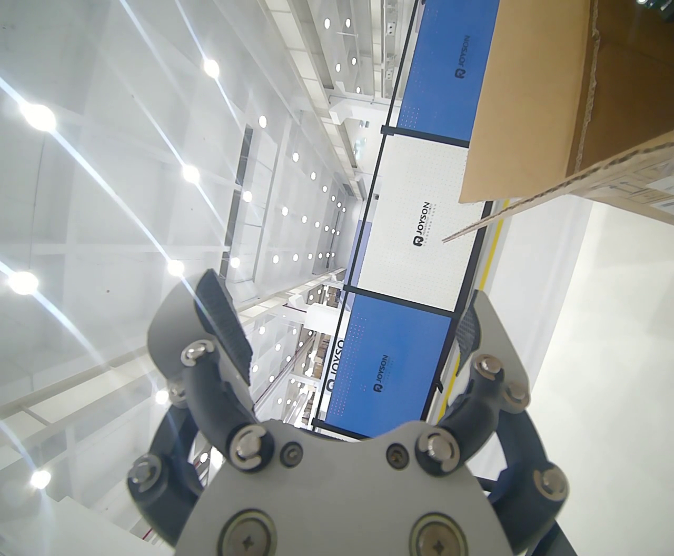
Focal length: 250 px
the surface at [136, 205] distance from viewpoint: 5.71 m.
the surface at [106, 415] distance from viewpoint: 5.52 m.
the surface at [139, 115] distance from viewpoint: 5.17 m.
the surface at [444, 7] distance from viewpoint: 1.99 m.
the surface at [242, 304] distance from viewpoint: 10.68 m.
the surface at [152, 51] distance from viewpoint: 4.95 m.
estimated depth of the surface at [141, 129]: 5.33 m.
